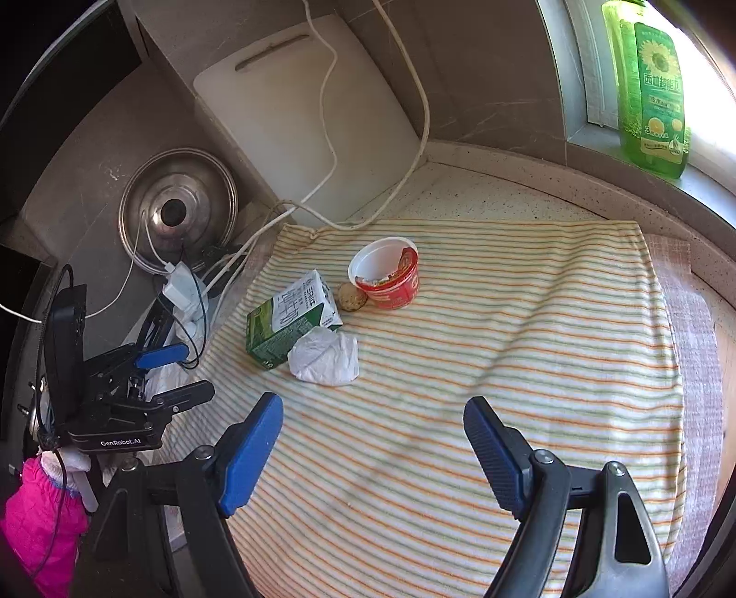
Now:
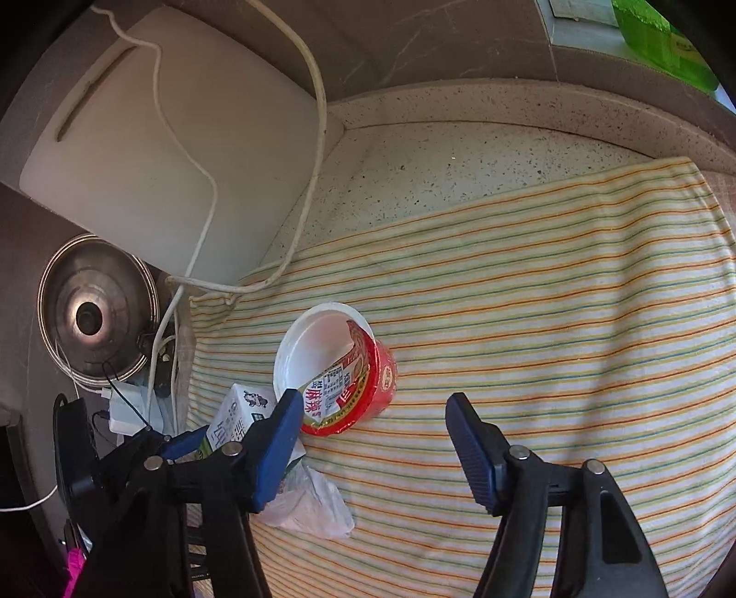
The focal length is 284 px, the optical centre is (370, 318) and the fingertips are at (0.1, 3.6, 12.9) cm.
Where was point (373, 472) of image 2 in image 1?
[384, 340]
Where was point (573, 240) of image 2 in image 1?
[537, 249]
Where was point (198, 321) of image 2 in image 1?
[282, 242]
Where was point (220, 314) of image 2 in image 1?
[300, 243]
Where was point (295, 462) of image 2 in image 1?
[333, 327]
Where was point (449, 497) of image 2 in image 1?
[429, 358]
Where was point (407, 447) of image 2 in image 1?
[411, 326]
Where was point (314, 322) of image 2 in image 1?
[384, 246]
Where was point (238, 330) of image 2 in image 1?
[311, 255]
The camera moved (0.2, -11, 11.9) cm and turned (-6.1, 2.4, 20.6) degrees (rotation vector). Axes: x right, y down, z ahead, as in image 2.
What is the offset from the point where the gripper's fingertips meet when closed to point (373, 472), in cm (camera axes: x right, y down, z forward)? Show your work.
Match in image 1: (384, 340)
Lens distortion: too large to triangulate
Estimated depth ≈ 16.1 cm
Right of the camera ≈ 0.1 cm
Down from the camera ≈ 9.7 cm
Offset = (right, down, depth) − fingertips = (0.1, 9.7, 16.1) − (0.1, 3.6, 12.9) = (0.0, 6.1, 3.2) cm
Between the fingers? no
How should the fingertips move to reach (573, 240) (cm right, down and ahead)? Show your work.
Match in image 1: (537, 249)
Lens distortion: too large to triangulate
Estimated depth ≈ 13.6 cm
Right of the camera ≈ 12.4 cm
Down from the camera ≈ -4.8 cm
Offset = (right, down, depth) − fingertips = (12.4, -4.8, 13.6) − (0.1, 3.6, 12.9) = (12.3, -8.4, 0.7) cm
Between the fingers? no
